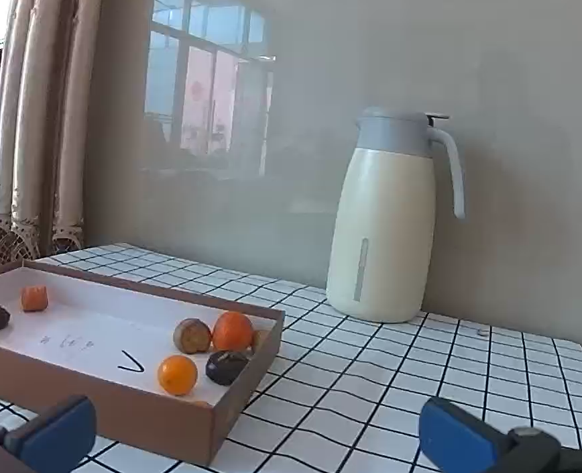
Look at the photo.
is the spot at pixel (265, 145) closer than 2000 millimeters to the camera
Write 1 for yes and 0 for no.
1
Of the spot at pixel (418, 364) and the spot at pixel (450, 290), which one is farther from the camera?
The spot at pixel (450, 290).
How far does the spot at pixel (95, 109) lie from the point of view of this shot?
956 millimeters.
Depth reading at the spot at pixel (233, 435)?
351 millimeters.
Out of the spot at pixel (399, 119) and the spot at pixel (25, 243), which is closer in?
The spot at pixel (399, 119).
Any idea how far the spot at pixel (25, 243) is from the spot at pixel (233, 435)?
706 millimeters.
